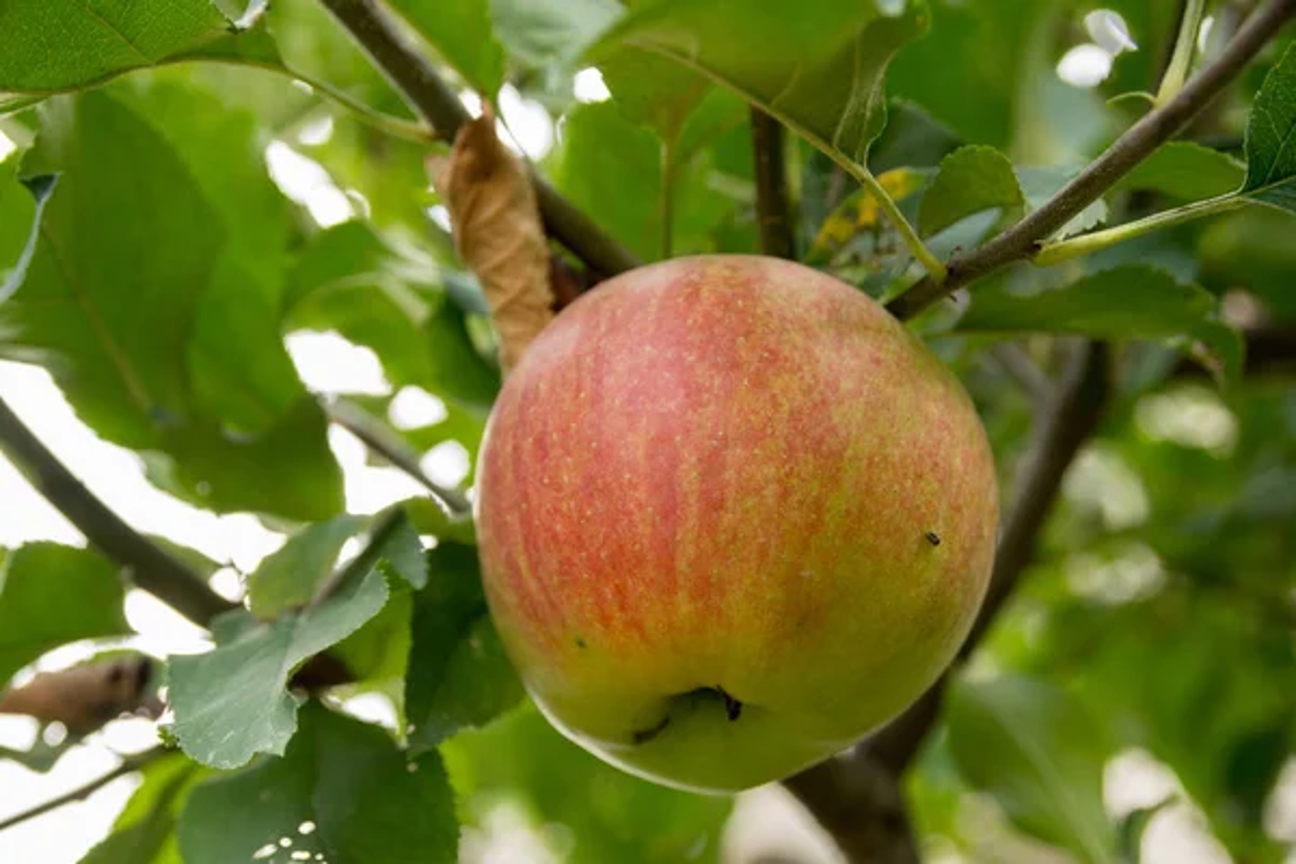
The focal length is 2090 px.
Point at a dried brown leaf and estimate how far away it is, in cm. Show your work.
Pixel: (497, 232)
Endpoints: (469, 122), (525, 348)
Size in pixels = √((525 - 469)² + (348 - 122)²) = 233 px
True size ≈ 3.7 cm
Depth = focal length × true size / size in pixels = 2090 × 3.7 / 233 = 33.2 cm
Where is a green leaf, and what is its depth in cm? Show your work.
Pixel: (243, 251)
Endpoints: (182, 70), (264, 428)
Size in pixels = √((264 - 182)² + (428 - 70)²) = 367 px
True size ≈ 6.7 cm
Depth = focal length × true size / size in pixels = 2090 × 6.7 / 367 = 38.2 cm
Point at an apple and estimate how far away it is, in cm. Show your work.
Pixel: (733, 519)
Endpoints: (651, 778), (806, 268)
Size in pixels = √((806 - 651)² + (778 - 268)²) = 533 px
True size ≈ 7.2 cm
Depth = focal length × true size / size in pixels = 2090 × 7.2 / 533 = 28.2 cm
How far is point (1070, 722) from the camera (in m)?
0.450
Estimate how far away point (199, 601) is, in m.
0.352
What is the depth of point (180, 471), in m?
0.364
